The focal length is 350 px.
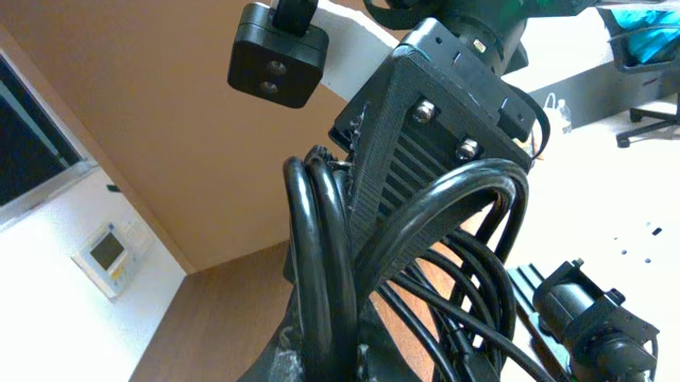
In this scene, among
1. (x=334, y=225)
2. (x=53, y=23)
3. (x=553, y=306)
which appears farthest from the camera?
(x=53, y=23)

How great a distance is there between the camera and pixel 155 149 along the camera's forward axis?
82.8 centimetres

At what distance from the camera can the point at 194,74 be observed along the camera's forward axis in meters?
0.75

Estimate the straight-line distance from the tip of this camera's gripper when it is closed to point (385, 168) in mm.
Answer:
50

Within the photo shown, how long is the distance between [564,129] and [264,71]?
2991 millimetres

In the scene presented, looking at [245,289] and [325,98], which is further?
[245,289]

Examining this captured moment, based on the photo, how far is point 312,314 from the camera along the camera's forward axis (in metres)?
0.07

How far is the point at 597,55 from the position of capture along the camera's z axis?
232.8 cm

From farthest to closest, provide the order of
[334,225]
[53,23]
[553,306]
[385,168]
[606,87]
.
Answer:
[606,87] → [53,23] → [553,306] → [385,168] → [334,225]

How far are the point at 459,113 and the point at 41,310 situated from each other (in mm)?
764

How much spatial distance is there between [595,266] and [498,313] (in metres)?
0.25

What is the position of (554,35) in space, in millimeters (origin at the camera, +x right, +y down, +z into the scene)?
(1421, -1042, 2274)

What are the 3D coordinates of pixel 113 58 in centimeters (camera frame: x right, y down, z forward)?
(-48.9, -28.6, 73.4)

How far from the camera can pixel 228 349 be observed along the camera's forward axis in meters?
0.67

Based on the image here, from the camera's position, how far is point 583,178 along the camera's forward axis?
6.872 ft

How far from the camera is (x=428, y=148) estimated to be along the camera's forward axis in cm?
12.6

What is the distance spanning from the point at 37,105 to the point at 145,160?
25.4 cm

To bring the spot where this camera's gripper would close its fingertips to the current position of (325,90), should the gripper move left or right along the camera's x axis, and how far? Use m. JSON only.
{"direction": "left", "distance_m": 0.032}

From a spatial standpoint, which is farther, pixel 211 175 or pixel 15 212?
pixel 211 175

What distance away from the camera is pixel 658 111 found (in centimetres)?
232.5

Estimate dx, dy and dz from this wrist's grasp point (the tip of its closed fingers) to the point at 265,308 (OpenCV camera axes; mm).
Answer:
(-161, 216, 642)

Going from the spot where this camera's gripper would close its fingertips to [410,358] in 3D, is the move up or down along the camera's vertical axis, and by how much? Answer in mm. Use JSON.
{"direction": "down", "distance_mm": 215}

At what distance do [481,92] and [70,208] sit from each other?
848mm

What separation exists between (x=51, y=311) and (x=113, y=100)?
45.3cm

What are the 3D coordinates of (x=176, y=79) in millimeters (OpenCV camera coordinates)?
(-359, -248, 752)

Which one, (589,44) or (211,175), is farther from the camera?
(589,44)

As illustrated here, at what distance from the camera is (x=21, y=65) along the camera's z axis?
0.74m
